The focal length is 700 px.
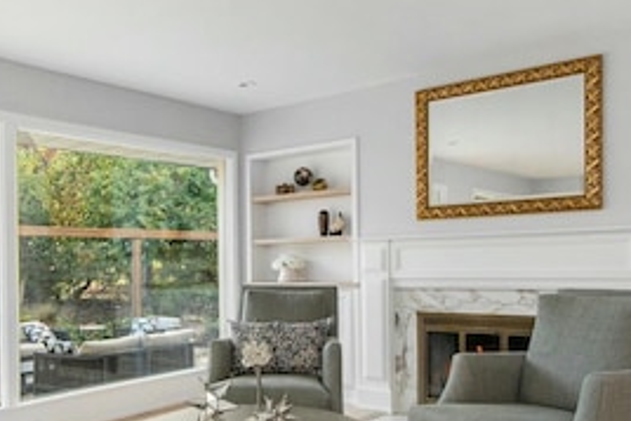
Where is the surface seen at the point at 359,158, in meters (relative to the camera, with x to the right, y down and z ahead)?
(0.29, -0.38, 5.38)

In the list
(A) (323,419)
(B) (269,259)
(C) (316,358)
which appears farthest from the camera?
(B) (269,259)

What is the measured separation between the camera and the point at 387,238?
5182 mm

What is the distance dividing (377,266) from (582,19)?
206 centimetres

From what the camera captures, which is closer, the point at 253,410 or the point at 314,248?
the point at 253,410

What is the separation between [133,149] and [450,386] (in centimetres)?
299

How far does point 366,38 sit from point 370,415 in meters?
2.59

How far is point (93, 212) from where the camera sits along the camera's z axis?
4806 millimetres

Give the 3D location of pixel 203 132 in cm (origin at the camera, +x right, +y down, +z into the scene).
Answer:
(-94, -63, 570)

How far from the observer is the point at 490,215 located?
4.81m

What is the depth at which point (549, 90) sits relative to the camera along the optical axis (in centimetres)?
463

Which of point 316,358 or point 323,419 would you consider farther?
point 316,358

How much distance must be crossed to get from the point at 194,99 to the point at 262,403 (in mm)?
2906

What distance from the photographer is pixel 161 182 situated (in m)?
5.40

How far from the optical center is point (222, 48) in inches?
167

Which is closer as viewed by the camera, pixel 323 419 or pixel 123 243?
pixel 323 419

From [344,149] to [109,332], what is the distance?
231cm

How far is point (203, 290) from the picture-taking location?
5.73 m

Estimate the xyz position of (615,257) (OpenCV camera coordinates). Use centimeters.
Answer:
(172, 29, 436)

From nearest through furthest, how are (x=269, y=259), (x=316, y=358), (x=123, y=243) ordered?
(x=316, y=358), (x=123, y=243), (x=269, y=259)

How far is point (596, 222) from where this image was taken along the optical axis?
447cm

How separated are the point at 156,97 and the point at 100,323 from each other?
5.84 feet

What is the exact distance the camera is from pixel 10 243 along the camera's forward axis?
4.13 meters
